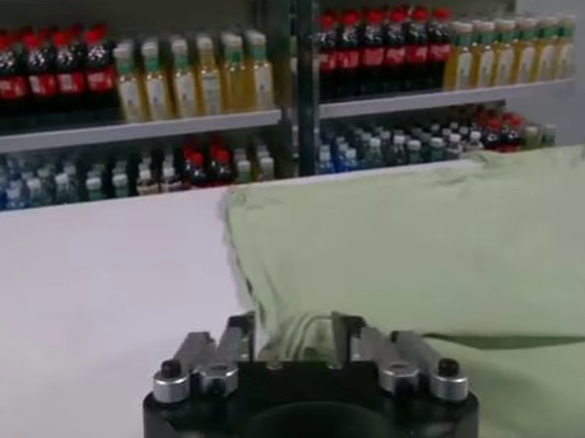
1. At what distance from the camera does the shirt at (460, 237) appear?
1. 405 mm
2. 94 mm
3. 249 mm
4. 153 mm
1
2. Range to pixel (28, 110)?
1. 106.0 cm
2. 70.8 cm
1
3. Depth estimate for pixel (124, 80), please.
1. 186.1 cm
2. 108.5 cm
2
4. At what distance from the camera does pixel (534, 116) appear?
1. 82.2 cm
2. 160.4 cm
2
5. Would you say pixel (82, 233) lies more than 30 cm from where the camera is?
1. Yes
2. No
1
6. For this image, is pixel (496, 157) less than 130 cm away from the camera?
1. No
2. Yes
2
